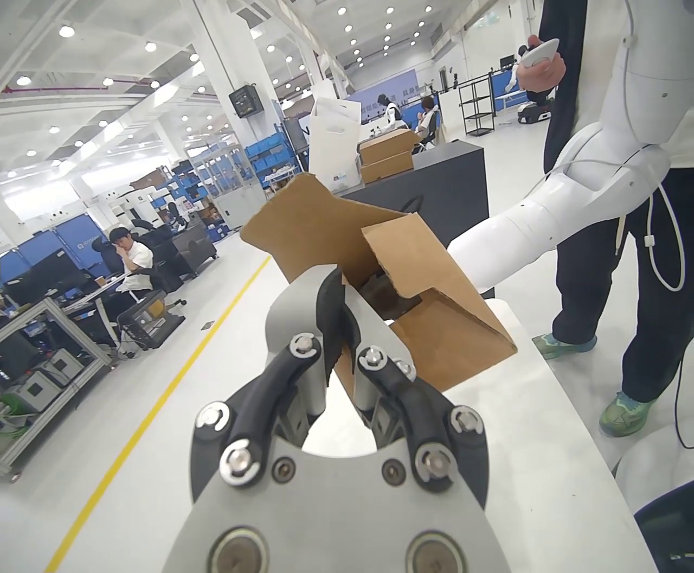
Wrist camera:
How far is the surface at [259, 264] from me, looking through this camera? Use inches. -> 137.4 in
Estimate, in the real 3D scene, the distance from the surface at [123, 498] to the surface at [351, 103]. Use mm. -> 2240 mm
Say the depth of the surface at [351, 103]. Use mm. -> 1098 mm
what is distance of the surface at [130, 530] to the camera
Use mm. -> 1082 mm
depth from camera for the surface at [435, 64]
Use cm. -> 574.3 cm
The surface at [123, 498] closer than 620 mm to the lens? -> no
